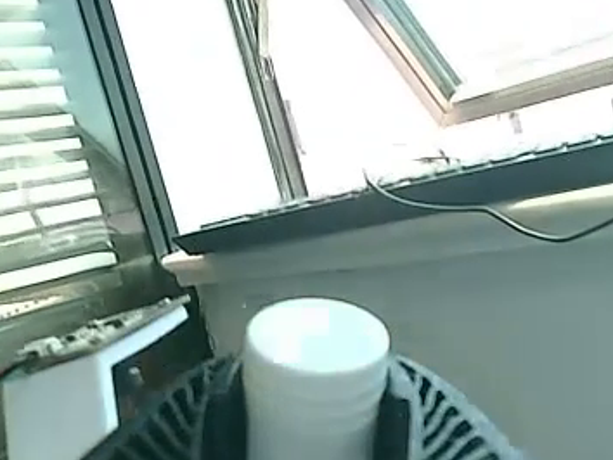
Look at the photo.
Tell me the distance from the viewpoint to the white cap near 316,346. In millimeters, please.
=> roughly 115 millimeters
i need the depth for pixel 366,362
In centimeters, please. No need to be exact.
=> roughly 11 centimeters
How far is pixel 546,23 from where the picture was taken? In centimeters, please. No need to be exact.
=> roughly 85 centimeters
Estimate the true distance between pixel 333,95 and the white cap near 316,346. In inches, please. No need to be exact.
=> roughly 32 inches
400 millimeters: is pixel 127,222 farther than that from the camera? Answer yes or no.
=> yes
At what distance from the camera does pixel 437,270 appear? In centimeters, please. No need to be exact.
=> roughly 54 centimeters
